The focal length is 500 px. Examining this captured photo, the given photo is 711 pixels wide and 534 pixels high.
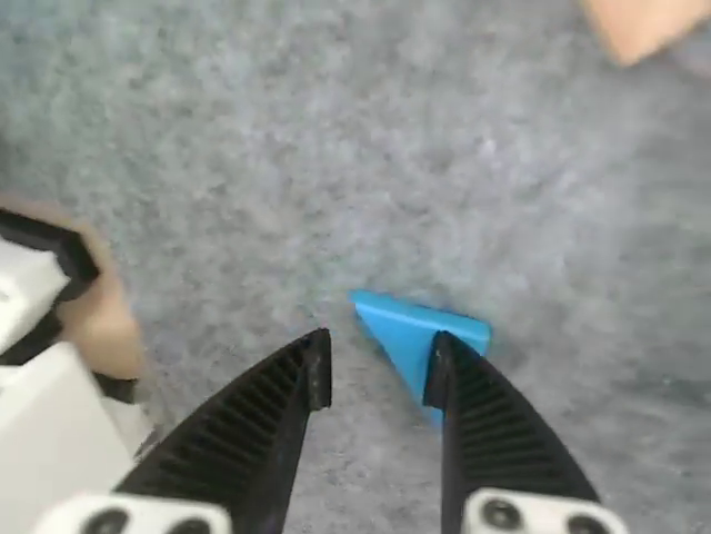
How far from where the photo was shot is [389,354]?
129 mm

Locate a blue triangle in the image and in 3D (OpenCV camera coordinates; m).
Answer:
[417,325], at (0.016, 0.016, 0.123)

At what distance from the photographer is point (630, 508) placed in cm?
15.2

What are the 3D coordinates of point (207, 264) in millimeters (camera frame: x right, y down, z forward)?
(-38, 1, 133)

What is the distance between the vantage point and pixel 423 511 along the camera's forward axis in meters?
0.166

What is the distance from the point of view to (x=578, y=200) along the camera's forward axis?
11.0cm

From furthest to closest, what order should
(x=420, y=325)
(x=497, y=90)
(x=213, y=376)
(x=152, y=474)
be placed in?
(x=213, y=376), (x=420, y=325), (x=497, y=90), (x=152, y=474)

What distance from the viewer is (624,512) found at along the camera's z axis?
15.3 cm

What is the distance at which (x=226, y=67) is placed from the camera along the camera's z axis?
0.354 feet

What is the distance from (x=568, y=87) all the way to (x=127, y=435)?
0.150 metres

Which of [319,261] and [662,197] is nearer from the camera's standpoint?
[662,197]

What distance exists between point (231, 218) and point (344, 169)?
0.032m

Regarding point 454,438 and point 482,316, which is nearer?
point 454,438

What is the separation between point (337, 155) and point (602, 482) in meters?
0.122

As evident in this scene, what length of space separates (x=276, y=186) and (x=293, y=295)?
0.030m

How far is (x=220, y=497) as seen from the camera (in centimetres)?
7.9

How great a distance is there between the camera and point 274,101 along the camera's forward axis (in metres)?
0.110

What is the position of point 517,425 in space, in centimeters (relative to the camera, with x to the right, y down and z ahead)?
(3.1, 3.0, 9.3)
